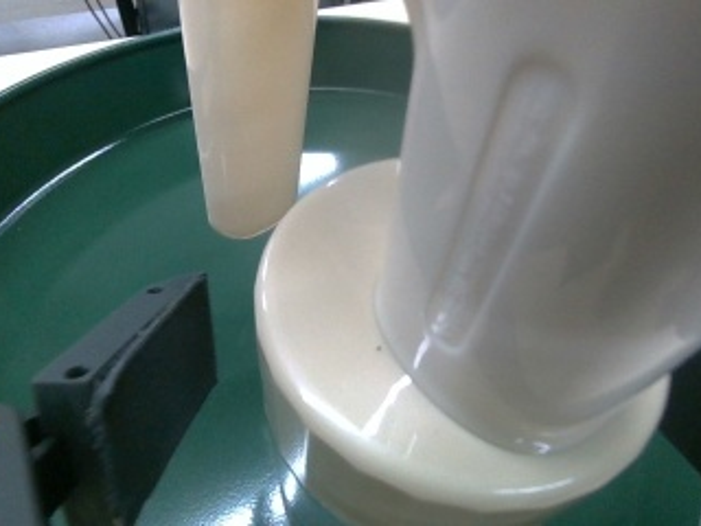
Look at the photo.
Which would the camera see as farther away: the point at [33, 215] or the narrow cream spout located at [246, 108]? Answer: the point at [33, 215]
Please tell me the depth of the point at [7, 200] as seen from the camera. In cm, please. Answer: 21.1 cm from the camera.
The point at [266, 299]: more than 13 cm from the lens or not? (Y/N) Answer: N
Looking at this photo, what's the depth of the point at [7, 463] (cm)? Answer: 6.2 cm.
So how far is the narrow cream spout located at [246, 108] from the point at [33, 215] (cm)? Answer: I get 17.4 cm.
